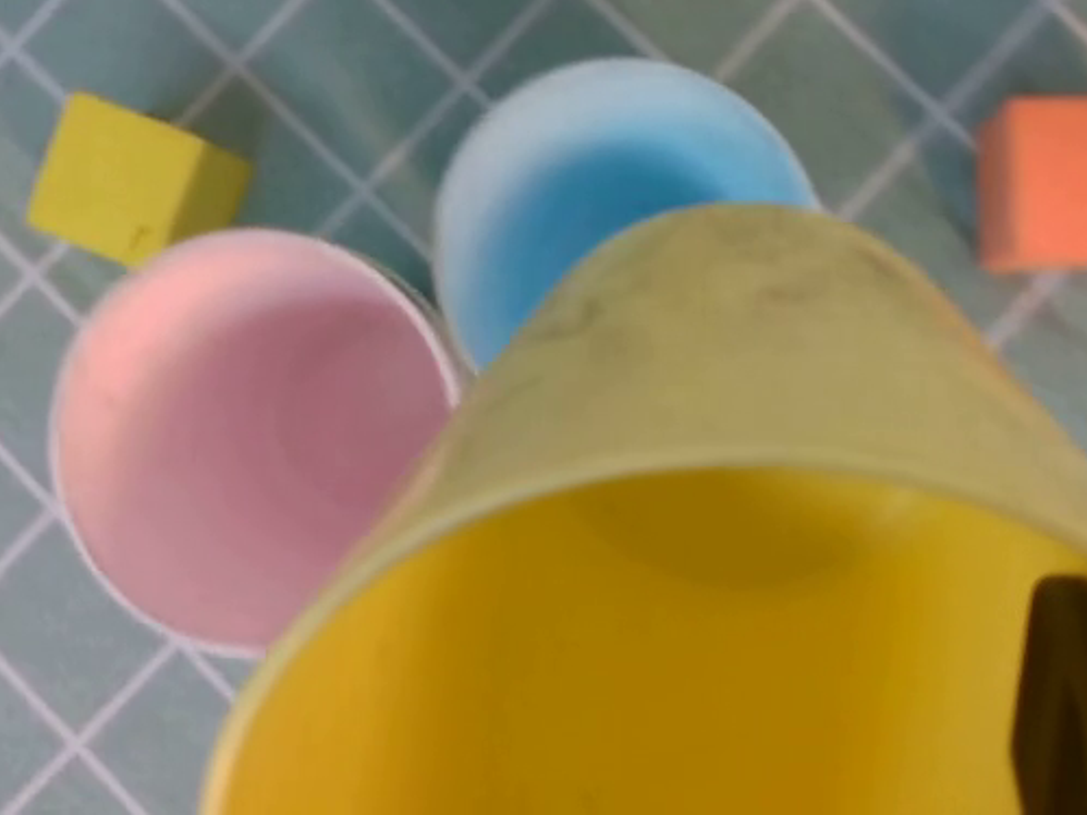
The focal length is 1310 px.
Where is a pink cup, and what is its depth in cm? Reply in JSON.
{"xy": [258, 388], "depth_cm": 31.2}
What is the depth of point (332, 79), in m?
0.349
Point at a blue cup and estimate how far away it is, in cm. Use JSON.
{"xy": [606, 144], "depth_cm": 29.3}
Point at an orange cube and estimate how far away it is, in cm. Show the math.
Position in the image: (1077, 171)
Endpoints: (1075, 99), (1081, 266)
Span in the image = sqrt((1081 - 1075)**2 + (266 - 99)**2) = 167 px
True span ~ 4.0 cm
Distance from the camera = focal length * true span / span in the image = 1310 * 4.0 / 167 = 31.4 cm
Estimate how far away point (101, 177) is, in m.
0.316
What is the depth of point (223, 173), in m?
0.333
